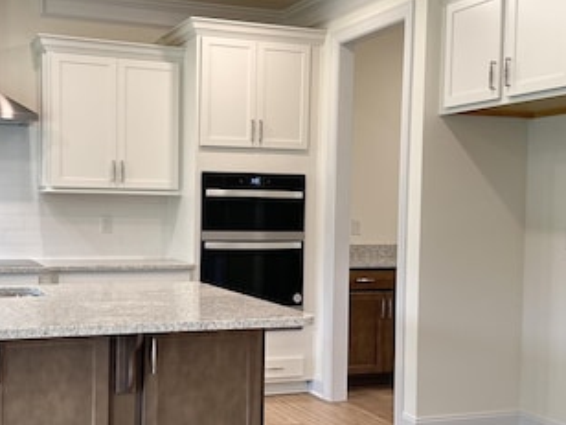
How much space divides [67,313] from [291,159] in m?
2.88

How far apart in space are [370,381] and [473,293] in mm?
1746

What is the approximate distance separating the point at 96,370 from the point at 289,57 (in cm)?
311

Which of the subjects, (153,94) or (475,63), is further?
(153,94)

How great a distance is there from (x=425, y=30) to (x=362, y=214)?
6.95ft

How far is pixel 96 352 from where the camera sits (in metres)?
2.88

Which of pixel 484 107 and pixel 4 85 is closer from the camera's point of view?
pixel 484 107

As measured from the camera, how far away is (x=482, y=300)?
4.67m

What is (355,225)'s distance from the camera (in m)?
6.34

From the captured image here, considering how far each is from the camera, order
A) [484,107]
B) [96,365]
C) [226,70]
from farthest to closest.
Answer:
[226,70]
[484,107]
[96,365]

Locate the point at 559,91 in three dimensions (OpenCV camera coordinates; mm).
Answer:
(1264, -556, 3781)

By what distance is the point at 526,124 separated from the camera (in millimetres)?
4772

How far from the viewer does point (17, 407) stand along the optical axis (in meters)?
2.74

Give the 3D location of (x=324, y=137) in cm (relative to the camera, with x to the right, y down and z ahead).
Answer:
(28, -52, 550)

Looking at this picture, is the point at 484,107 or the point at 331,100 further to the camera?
the point at 331,100

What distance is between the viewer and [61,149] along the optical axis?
5.11 metres

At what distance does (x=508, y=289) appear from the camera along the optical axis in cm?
474

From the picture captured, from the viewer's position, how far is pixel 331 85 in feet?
17.7

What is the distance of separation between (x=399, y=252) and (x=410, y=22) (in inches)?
52.3

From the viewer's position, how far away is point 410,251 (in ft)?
15.1

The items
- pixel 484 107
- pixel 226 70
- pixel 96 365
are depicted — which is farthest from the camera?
pixel 226 70

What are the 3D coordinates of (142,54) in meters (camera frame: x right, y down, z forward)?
(-0.95, -1.07, 5.32)

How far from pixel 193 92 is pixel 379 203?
1962 millimetres
